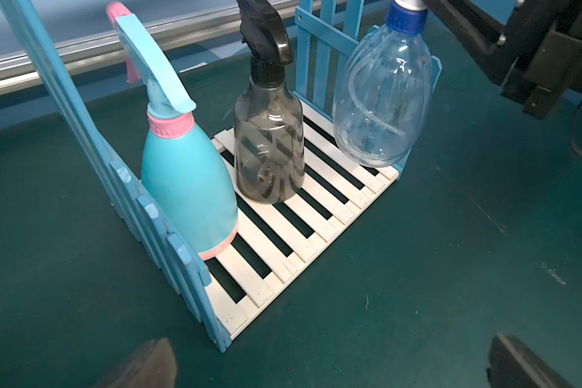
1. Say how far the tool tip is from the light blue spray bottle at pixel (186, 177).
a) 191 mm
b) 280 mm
a)
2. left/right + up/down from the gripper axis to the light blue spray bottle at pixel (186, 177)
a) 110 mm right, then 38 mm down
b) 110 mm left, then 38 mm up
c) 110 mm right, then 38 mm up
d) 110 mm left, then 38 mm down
d)
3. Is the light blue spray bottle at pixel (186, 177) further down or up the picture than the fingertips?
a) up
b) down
a)
